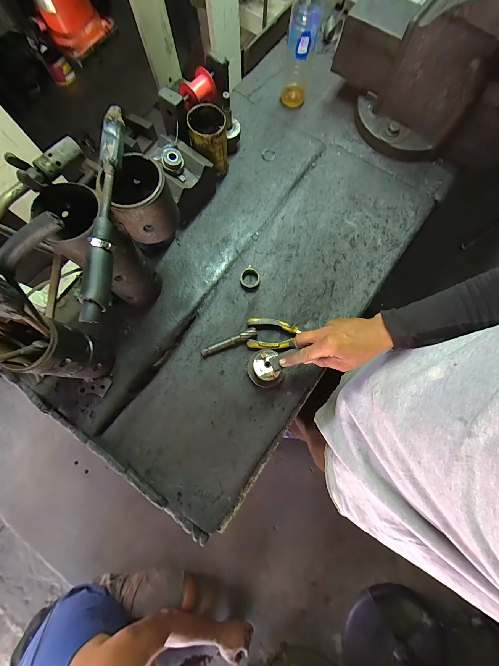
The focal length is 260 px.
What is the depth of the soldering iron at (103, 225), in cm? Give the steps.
Edges: (111, 105), (92, 324)
True size across the line of sight ≈ 26.8 cm
Size in pixels = √((111 - 92)² + (324 - 105)²) = 220 px
Depth = focal length · true size / size in pixels = 260 · 26.8 / 220 = 31.7 cm
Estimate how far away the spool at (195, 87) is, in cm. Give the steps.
Edges: (179, 94), (213, 78)
True size across the line of sight ≈ 7.5 cm
Size in pixels = √((213 - 179)² + (94 - 78)²) = 38 px
Depth = focal length · true size / size in pixels = 260 · 7.5 / 38 = 51.3 cm
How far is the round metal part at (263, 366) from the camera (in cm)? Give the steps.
Edges: (266, 349), (266, 387)
True size across the line of sight ≈ 7.1 cm
Size in pixels = 387 - 349 = 38 px
Depth = focal length · true size / size in pixels = 260 · 7.1 / 38 = 48.6 cm
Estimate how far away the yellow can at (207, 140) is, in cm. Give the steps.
Edges: (213, 104), (218, 178)
True size across the line of sight ≈ 15.9 cm
Size in pixels = √((218 - 213)² + (178 - 104)²) = 74 px
Depth = focal length · true size / size in pixels = 260 · 15.9 / 74 = 55.9 cm
